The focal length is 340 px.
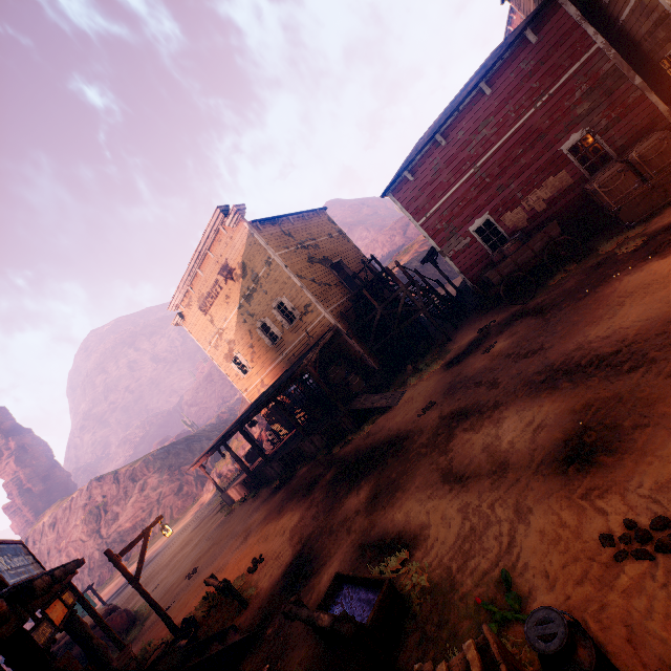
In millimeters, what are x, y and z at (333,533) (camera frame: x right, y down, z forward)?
(-39, 4864, 8258)

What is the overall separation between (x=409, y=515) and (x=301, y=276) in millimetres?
13472

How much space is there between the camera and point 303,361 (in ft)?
47.6

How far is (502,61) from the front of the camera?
1188 cm

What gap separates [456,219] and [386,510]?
1216cm

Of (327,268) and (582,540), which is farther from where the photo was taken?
(327,268)

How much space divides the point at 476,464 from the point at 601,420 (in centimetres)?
219

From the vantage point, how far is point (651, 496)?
358 centimetres

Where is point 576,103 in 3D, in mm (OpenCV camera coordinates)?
(8214, -7928, 11453)

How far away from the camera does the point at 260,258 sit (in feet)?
58.9

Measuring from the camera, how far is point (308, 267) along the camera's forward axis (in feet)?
61.2

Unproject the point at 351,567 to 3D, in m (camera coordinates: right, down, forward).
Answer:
(0.32, 4.51, 6.52)

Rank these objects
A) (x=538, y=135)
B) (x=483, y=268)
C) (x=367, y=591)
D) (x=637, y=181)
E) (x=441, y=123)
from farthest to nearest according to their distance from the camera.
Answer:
(x=483, y=268) → (x=441, y=123) → (x=538, y=135) → (x=637, y=181) → (x=367, y=591)

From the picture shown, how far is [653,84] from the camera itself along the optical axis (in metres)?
11.5

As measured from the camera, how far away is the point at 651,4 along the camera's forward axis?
8492 mm

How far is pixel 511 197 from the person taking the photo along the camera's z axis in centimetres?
1335

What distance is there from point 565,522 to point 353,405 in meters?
10.8

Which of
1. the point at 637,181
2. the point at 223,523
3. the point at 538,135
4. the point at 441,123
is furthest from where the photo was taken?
the point at 223,523

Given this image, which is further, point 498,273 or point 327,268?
point 327,268

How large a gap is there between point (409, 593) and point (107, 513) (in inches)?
2297

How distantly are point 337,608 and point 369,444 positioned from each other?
658 centimetres

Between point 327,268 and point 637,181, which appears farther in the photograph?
point 327,268

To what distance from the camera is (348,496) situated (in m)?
9.44
